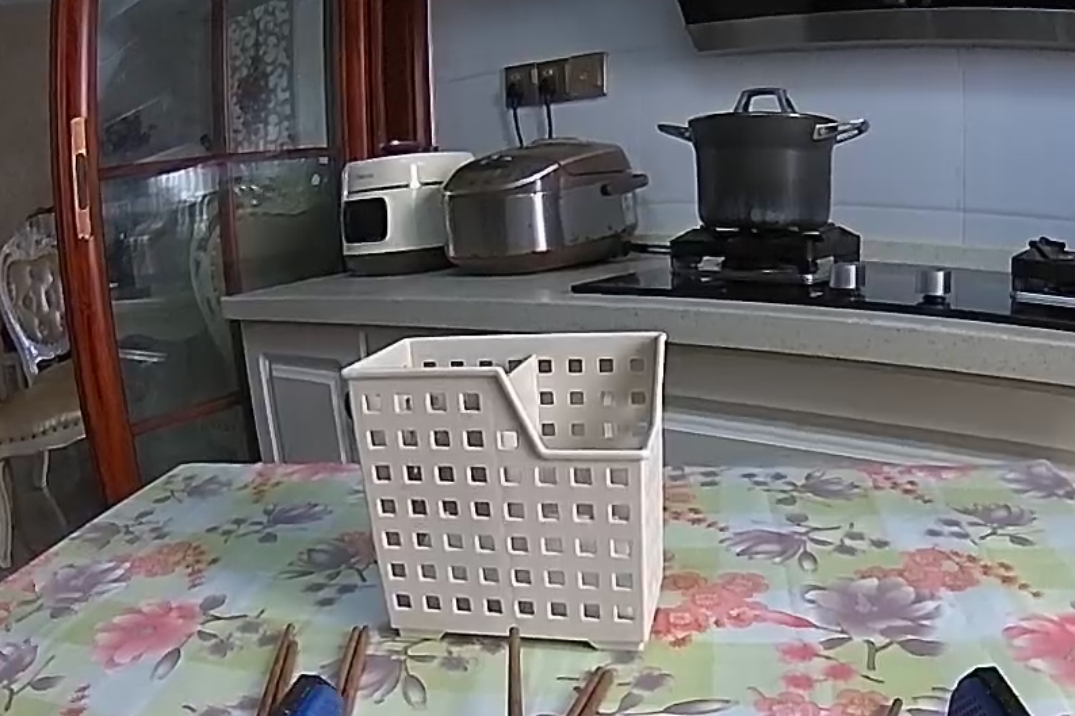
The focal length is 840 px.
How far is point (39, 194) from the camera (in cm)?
365.5
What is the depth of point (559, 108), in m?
1.58
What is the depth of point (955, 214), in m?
1.25
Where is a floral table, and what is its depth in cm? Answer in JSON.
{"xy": [984, 601], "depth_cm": 45.3}
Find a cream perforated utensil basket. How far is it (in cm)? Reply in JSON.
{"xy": [517, 486], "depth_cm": 39.4}
